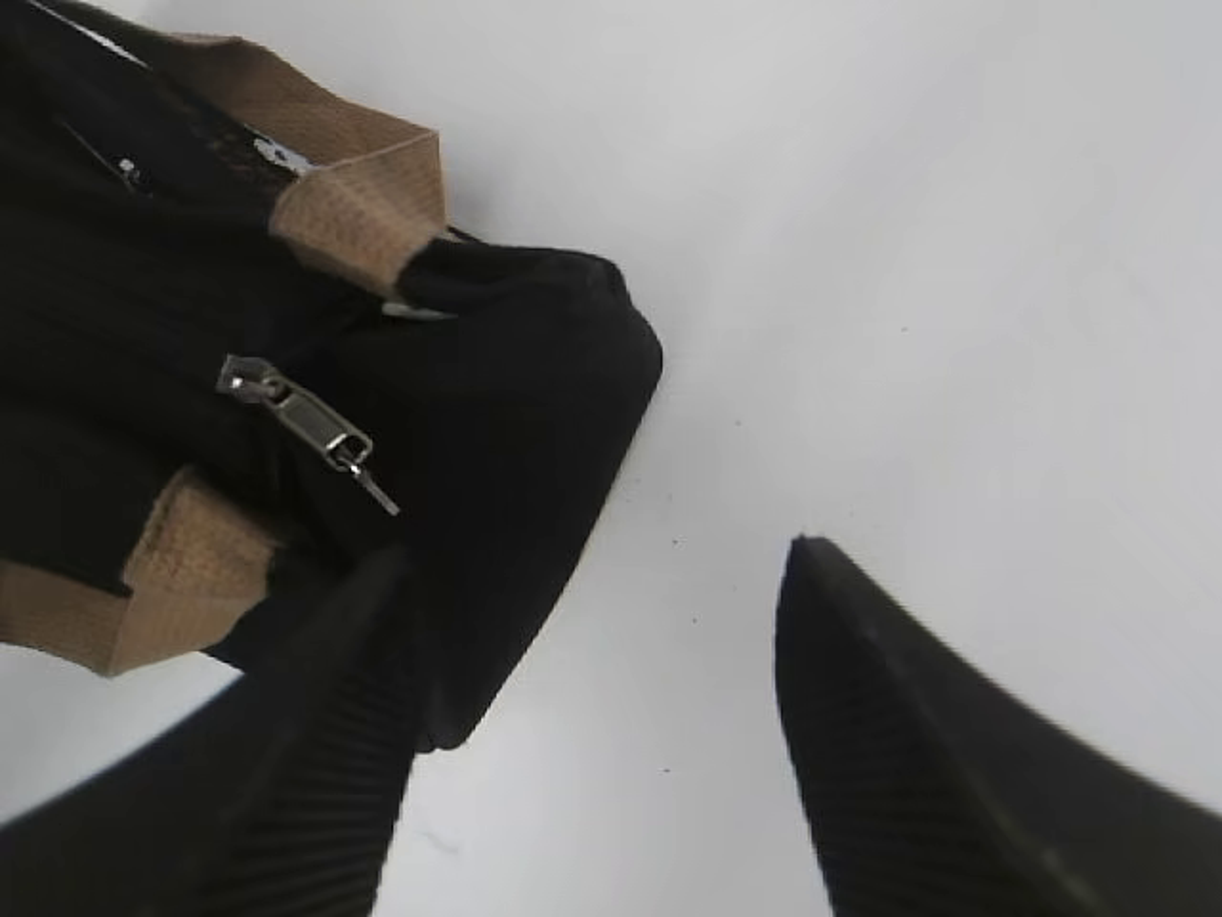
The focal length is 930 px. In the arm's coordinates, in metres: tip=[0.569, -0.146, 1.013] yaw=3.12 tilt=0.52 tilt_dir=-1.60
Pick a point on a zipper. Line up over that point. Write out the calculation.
Zipper: pixel (308, 426)
Going straight down, the gripper lands at: (590, 547)
Error right in the image: about -0.054 m
Error up in the image: about 0.029 m
Image right, in the arm's axes = (cos(yaw), sin(yaw)) = (cos(3.12), sin(3.12)) = (-1.000, 0.022)
Image up, in the arm's axes = (-sin(yaw), cos(yaw)) = (-0.022, -1.000)
Move = error right * image right + error up * image up = -0.054 * (-1.000, 0.022) + 0.029 * (-0.022, -1.000) = (0.053, -0.030) m
Goal = tip + move = (0.569, -0.146) + (0.053, -0.030) = (0.622, -0.176) m
Length of the move = sqrt(0.053^2 + (-0.030)^2) = 0.061 m
Already lined up (within 0.02 m)? 0.061 >= 0.02, so no
